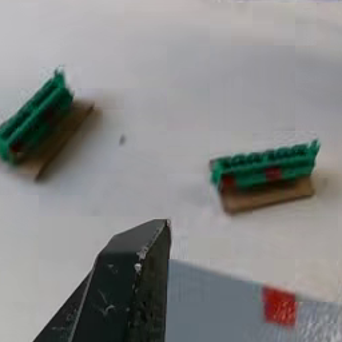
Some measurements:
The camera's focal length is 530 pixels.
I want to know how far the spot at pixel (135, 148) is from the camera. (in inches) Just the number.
9.8
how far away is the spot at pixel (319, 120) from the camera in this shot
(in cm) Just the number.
26.6
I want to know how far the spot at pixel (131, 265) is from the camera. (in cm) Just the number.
7.4
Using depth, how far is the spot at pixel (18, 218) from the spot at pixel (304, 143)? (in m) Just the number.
0.136
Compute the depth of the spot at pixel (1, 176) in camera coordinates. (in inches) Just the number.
9.2
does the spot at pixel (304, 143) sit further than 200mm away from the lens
Yes.
